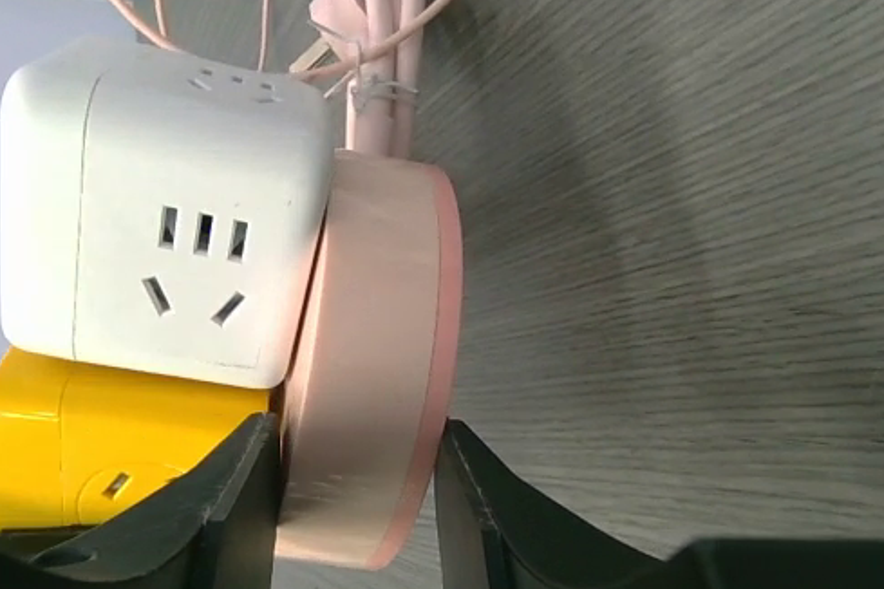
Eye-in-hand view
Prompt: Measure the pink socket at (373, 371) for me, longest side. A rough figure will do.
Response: Maybe 9 centimeters.

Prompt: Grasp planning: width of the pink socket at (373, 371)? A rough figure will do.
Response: 3 centimeters or so.

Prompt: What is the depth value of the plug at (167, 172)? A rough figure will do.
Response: Looks like 12 centimeters.

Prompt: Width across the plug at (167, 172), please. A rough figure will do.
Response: Maybe 5 centimeters.

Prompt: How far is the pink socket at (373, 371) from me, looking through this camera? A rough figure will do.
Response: 13 centimeters.

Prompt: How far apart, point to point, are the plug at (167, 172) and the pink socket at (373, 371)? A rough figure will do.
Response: My estimate is 5 centimeters.

